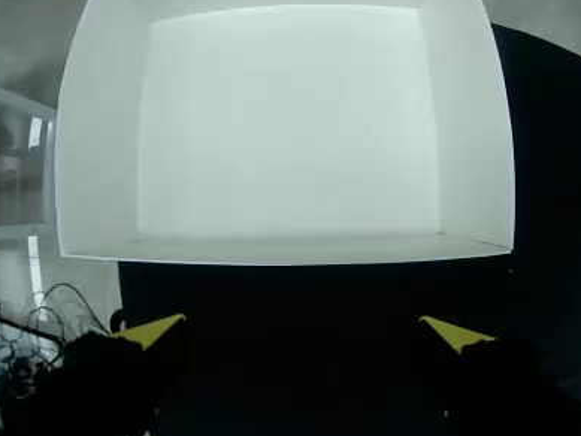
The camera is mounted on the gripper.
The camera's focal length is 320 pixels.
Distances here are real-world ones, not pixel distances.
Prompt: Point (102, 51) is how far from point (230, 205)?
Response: 23.0 centimetres

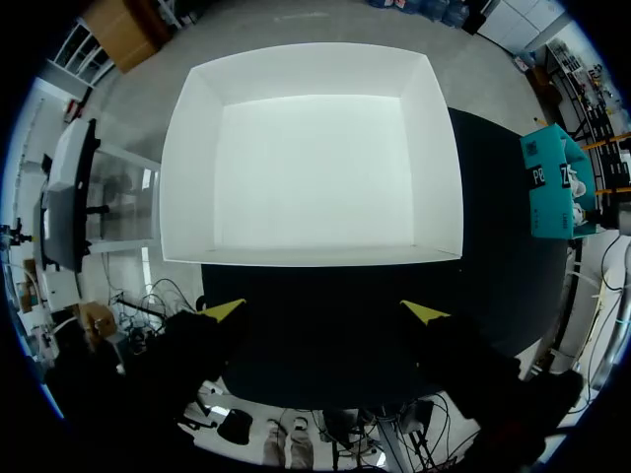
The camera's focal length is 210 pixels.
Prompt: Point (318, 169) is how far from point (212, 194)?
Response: 20.0 centimetres

